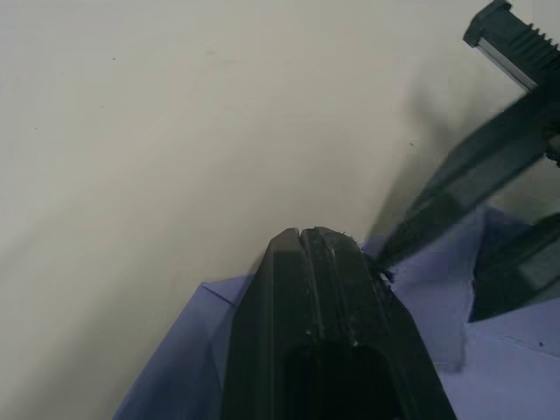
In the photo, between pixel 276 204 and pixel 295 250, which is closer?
pixel 295 250

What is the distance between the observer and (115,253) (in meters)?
0.091

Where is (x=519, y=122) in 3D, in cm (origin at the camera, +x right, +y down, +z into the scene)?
(6.4, -2.3, 9.1)

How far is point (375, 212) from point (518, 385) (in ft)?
0.190

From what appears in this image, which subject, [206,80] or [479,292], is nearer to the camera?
[479,292]

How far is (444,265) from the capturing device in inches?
3.76

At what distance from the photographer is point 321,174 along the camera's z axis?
114 millimetres

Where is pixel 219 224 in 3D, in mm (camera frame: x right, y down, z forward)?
(-18, 4, 99)

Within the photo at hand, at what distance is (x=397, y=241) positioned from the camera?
89mm

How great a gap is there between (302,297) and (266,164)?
0.058 meters

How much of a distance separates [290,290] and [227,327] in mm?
28

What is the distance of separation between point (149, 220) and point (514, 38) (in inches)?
4.88

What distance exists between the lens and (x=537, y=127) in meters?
0.088

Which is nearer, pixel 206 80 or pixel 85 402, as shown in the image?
pixel 85 402

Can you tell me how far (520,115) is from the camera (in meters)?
0.092

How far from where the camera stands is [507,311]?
0.082 m

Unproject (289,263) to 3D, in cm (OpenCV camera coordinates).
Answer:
(0.2, 1.1, 7.0)

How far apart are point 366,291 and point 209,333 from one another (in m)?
0.040

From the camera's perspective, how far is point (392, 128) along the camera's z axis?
13.1 centimetres

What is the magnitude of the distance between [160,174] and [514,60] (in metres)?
0.114

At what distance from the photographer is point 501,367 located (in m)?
0.086
